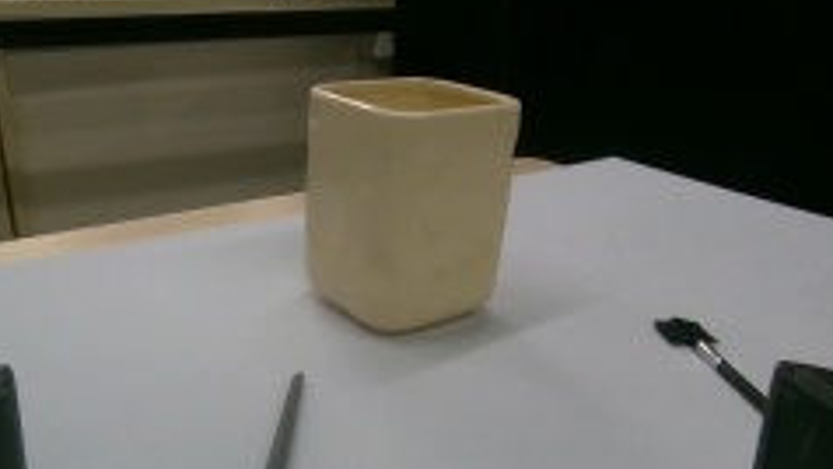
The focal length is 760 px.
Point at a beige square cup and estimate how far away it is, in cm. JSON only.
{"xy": [414, 138], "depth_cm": 32.8}
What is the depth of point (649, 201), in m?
0.593
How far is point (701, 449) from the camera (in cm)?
30.3
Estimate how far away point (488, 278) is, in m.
0.391
